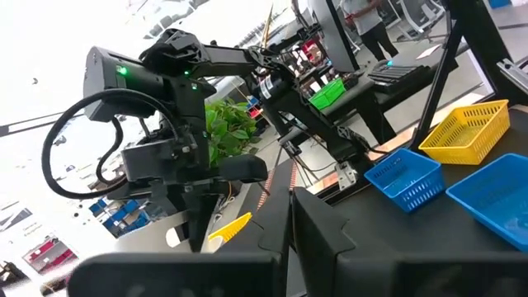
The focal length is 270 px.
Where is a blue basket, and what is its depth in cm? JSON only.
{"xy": [406, 176], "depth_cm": 61.7}
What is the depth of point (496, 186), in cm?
41.6
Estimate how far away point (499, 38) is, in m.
0.55
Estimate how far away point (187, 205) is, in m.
0.30
